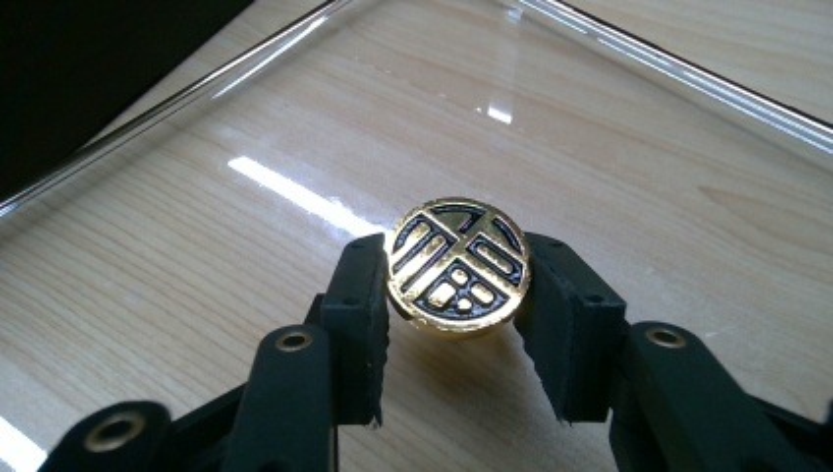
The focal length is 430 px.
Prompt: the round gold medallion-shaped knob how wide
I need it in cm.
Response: 2.7 cm

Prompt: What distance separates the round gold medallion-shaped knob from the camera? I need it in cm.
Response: 8.3 cm

